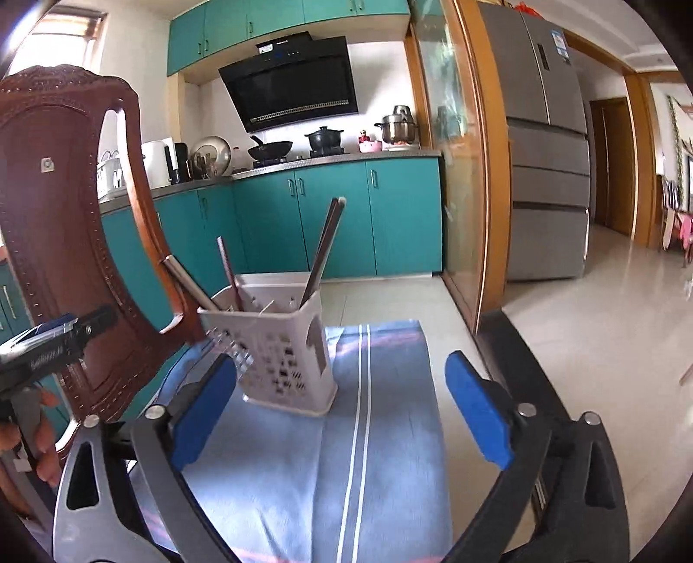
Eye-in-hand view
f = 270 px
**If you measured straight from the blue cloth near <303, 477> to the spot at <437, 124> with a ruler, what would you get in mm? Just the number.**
1736

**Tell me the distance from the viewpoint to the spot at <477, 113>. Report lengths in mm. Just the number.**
735

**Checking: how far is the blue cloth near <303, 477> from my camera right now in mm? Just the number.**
233

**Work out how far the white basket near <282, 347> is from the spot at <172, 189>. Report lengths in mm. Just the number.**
1094

